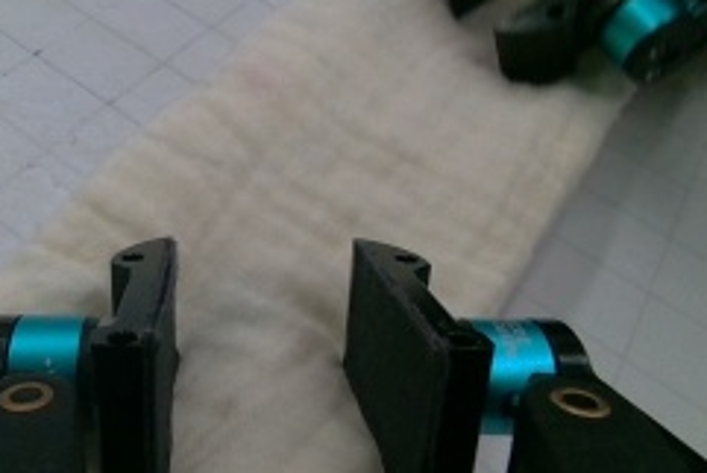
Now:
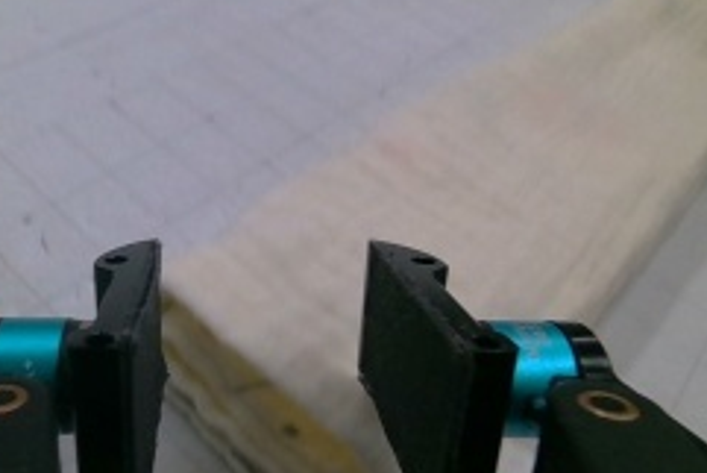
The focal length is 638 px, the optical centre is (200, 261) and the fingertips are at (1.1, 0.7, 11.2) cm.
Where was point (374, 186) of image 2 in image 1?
[243, 135]
